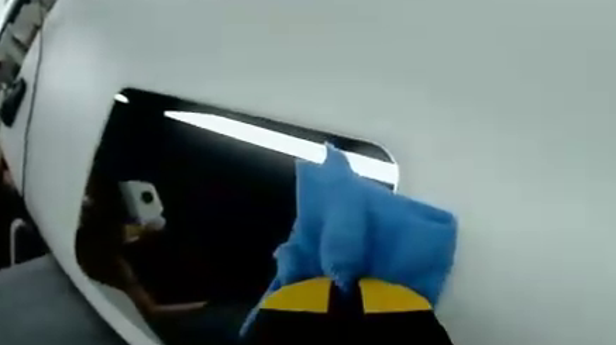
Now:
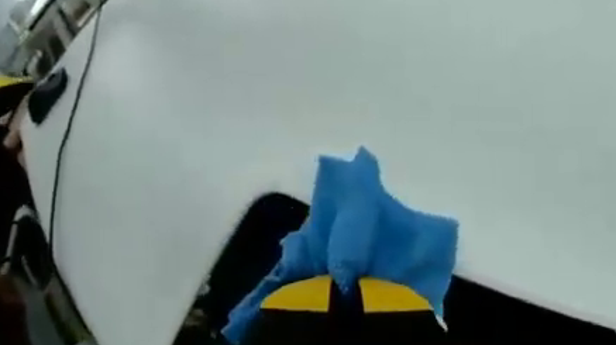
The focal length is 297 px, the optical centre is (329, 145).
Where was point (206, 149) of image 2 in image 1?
[99, 83]
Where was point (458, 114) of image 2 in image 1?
[230, 4]
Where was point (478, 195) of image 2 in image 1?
[233, 49]
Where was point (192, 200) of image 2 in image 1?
[91, 115]
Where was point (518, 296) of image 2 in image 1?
[262, 114]
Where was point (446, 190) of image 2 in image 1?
[212, 53]
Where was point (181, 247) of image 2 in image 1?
[85, 146]
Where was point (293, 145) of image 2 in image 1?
[138, 60]
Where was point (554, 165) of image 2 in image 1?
[303, 12]
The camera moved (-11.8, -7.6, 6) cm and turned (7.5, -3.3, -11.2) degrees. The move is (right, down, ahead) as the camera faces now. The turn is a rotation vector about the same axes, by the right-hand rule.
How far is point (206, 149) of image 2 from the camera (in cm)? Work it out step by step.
Match in image 1: (99, 83)
Lens distortion: too large to triangulate
Depth ≈ 18.5 cm
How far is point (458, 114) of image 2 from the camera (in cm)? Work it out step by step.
Match in image 1: (230, 4)
Lens distortion: too large to triangulate
Depth ≈ 15.9 cm
